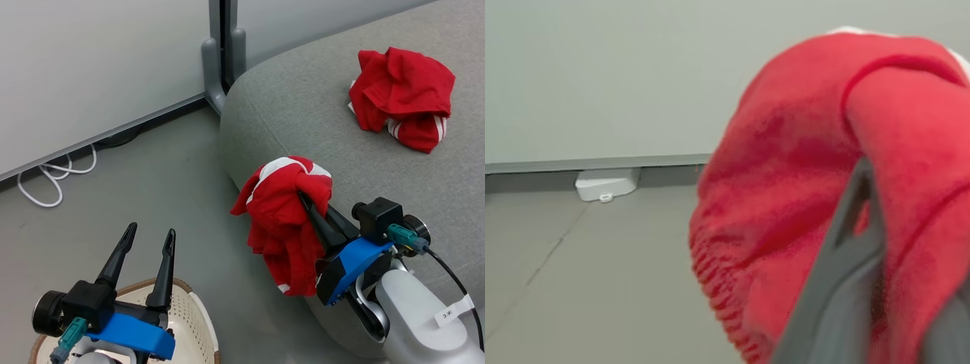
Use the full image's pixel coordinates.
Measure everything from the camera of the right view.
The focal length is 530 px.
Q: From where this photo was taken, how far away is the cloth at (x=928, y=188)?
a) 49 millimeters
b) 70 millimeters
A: b)
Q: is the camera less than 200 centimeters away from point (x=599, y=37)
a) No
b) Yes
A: b)
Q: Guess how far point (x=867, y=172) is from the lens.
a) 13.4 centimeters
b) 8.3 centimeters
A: b)
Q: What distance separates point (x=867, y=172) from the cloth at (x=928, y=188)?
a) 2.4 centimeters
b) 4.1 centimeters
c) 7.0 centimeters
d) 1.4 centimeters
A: d)
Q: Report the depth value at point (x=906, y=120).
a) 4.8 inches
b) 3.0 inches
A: b)
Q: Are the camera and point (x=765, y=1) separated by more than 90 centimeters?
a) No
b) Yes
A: a)
